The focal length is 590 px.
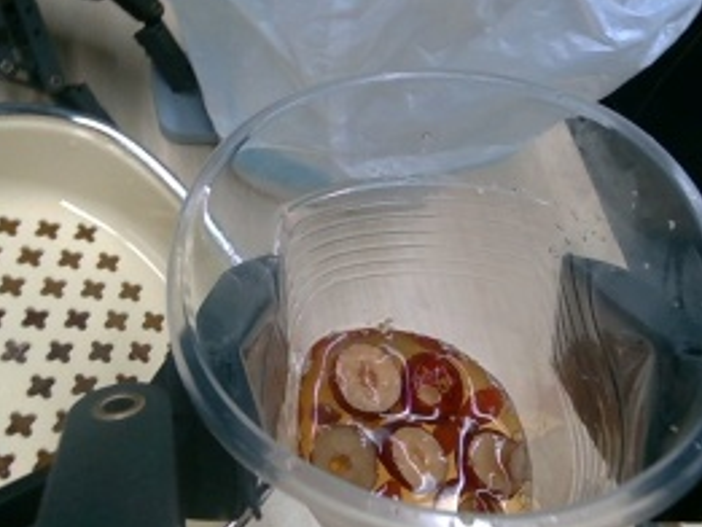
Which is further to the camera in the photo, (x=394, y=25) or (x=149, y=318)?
(x=394, y=25)

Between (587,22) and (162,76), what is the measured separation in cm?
24.6

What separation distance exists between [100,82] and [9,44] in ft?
0.243

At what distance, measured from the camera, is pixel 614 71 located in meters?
0.256

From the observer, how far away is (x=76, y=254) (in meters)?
0.195

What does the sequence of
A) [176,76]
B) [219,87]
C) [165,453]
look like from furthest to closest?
[176,76] → [219,87] → [165,453]

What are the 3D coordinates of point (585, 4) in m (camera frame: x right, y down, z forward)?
(0.094, -0.104, 0.230)

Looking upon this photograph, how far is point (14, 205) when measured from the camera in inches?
7.46

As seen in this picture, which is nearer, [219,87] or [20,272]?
[20,272]

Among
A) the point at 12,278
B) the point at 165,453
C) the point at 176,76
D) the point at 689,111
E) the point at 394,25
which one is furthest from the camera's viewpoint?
the point at 689,111

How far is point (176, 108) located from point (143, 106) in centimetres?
2.1

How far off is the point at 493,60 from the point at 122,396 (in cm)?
22.4

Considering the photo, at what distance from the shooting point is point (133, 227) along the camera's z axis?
0.654 feet

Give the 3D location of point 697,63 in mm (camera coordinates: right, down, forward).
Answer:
(888, -513, 1454)

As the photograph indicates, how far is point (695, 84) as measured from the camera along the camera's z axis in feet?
4.844

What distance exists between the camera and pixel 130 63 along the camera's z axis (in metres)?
0.371

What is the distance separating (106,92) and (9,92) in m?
0.051

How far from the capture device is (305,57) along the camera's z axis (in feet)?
0.836

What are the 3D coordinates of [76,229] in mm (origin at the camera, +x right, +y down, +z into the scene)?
(-91, -11, 196)

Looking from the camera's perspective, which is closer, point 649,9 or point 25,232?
point 25,232

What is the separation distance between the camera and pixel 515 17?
237mm

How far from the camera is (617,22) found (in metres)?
0.236

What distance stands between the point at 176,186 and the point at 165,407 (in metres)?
0.131
